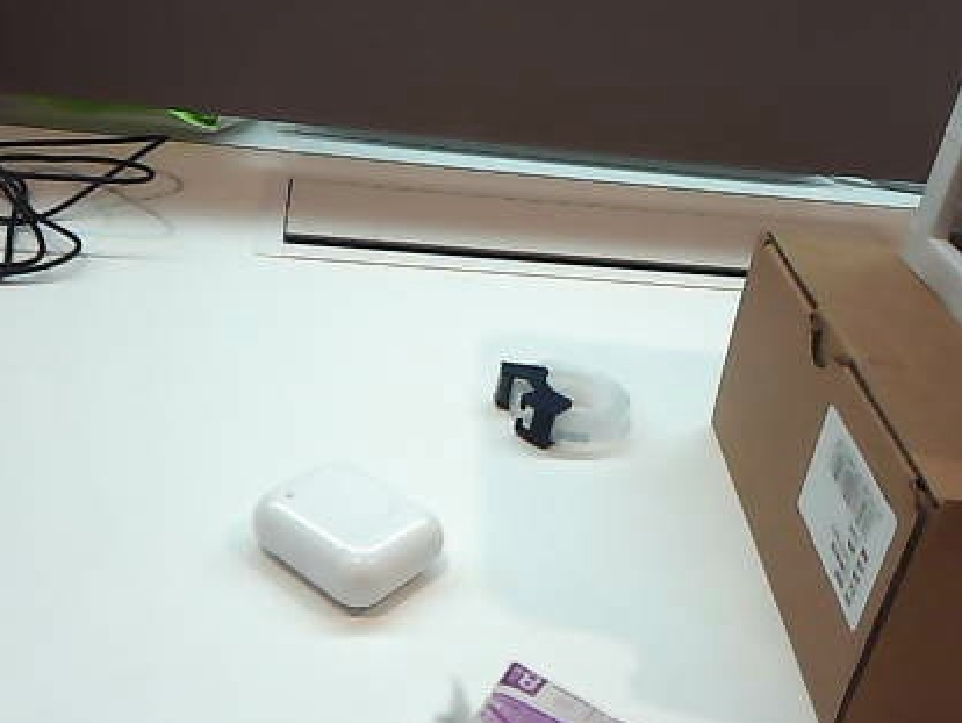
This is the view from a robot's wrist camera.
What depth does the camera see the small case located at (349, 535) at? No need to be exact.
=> about 32 centimeters
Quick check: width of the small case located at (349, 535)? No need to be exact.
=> about 5 centimeters
